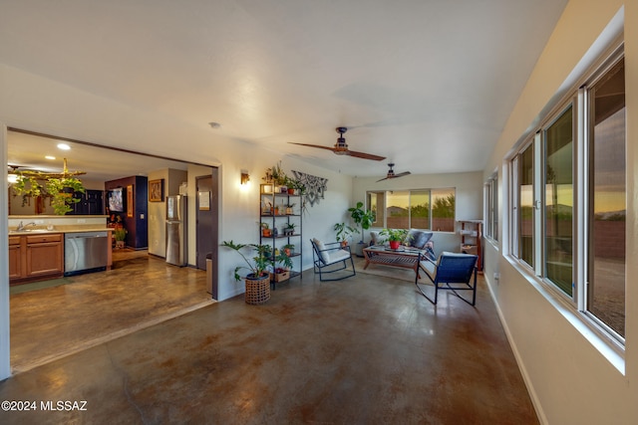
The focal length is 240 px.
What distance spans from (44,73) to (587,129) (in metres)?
3.81

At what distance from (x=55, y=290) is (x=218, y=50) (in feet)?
16.1

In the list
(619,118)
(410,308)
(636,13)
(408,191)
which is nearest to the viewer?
(636,13)

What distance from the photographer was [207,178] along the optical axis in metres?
5.07

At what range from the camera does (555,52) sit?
143 cm

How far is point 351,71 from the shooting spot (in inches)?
74.8

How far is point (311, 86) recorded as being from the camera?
2.13 meters

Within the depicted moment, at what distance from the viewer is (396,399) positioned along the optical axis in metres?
1.78

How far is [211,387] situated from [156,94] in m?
2.62

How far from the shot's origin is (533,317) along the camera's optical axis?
6.17 feet

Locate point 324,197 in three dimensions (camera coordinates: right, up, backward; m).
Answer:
(0.14, 0.38, -6.24)

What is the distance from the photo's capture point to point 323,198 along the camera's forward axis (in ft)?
20.4

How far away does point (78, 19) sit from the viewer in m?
1.42

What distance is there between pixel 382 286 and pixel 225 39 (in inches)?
163

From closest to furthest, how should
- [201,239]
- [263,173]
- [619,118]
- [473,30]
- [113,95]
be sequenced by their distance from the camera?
1. [619,118]
2. [473,30]
3. [113,95]
4. [263,173]
5. [201,239]

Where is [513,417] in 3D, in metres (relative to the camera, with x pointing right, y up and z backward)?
(1.31, -1.38, -1.64)

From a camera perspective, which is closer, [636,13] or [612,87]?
[636,13]

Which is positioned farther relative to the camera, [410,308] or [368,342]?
[410,308]

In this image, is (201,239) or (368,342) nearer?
(368,342)

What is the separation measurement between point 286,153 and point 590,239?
4.22 metres

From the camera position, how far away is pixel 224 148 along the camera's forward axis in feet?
12.0

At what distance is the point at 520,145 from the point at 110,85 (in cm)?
397

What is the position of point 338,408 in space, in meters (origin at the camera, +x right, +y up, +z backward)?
(0.13, -1.36, -1.70)
